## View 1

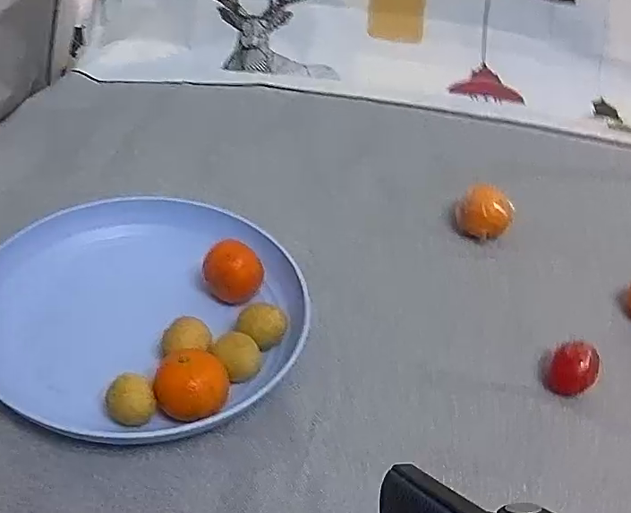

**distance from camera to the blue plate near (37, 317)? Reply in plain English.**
That's 14.5 inches.

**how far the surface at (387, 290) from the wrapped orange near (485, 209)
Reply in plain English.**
About 4.1 inches, straight-line.

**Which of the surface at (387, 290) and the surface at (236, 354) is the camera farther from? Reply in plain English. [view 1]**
The more distant is the surface at (387, 290).

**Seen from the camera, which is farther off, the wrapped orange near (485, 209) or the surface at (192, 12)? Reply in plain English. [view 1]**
Probably the surface at (192, 12).

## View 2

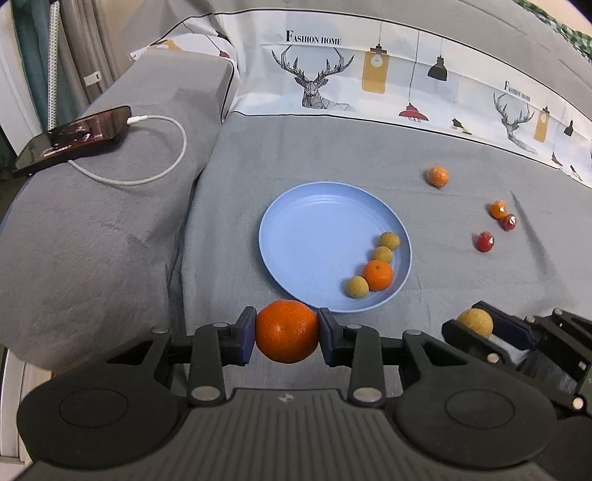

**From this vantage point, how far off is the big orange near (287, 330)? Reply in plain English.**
It's roughly 4.9 inches from the lens.

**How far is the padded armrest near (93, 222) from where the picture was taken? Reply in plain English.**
The padded armrest near (93, 222) sits about 7.6 inches away.

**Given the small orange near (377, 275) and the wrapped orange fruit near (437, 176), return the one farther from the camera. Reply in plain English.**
The farther one is the wrapped orange fruit.

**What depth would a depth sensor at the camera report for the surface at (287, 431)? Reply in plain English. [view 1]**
Its depth is about 13.1 inches.

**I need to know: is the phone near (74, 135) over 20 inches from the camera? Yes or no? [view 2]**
no

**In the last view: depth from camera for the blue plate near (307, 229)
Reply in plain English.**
14.4 inches or so.

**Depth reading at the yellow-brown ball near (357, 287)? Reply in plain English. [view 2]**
Estimated at 12.1 inches.

